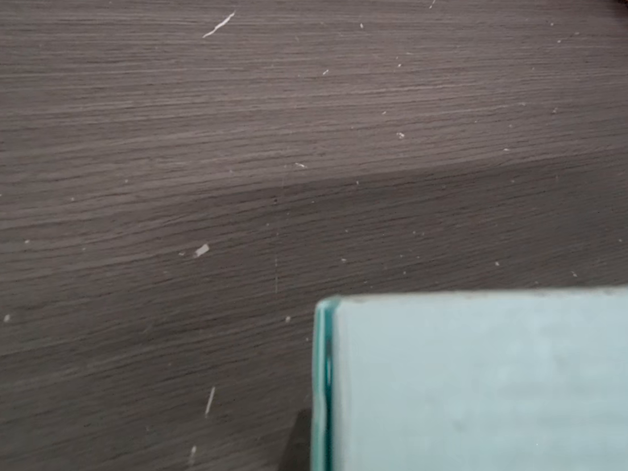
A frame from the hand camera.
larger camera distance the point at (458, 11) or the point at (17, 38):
The point at (458, 11).
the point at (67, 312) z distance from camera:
15.5 centimeters.
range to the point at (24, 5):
18.2 centimeters.
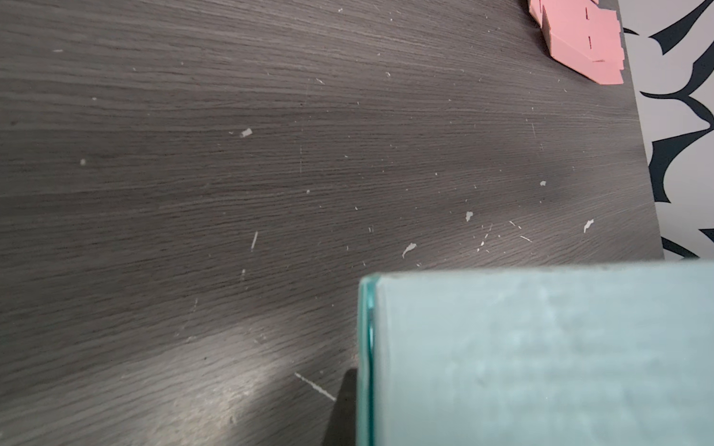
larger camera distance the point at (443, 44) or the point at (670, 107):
The point at (670, 107).
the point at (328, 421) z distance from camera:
19.9 centimeters.
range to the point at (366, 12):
23.5 centimeters.
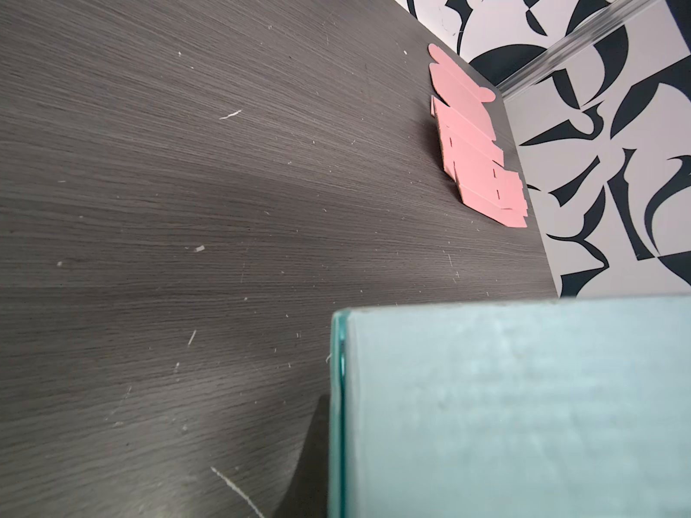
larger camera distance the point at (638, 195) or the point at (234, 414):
The point at (638, 195).
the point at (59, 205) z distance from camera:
16.6 centimeters.
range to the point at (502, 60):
69.1 centimeters.
